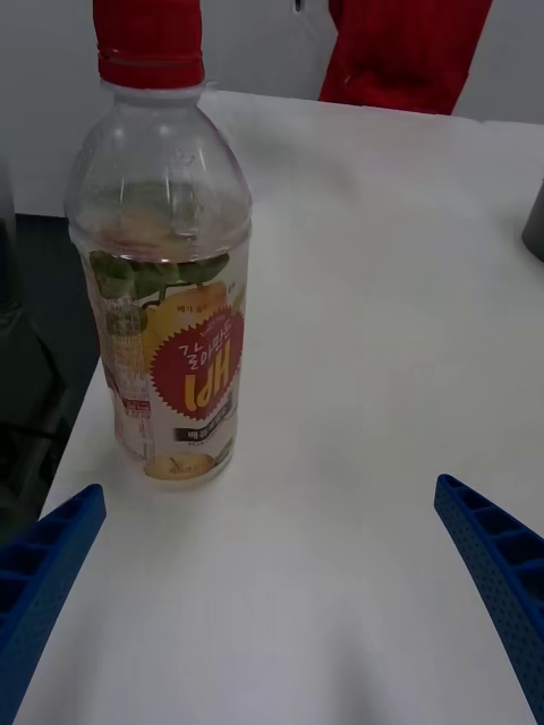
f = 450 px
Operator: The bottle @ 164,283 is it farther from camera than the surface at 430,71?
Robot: Nope.
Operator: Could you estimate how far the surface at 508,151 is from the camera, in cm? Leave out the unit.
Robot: 78.9
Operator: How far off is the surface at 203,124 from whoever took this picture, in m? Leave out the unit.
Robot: 0.150
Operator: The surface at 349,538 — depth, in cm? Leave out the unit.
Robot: 23.4
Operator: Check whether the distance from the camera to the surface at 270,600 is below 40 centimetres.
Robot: Yep.
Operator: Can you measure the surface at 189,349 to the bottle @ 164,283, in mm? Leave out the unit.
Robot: 31
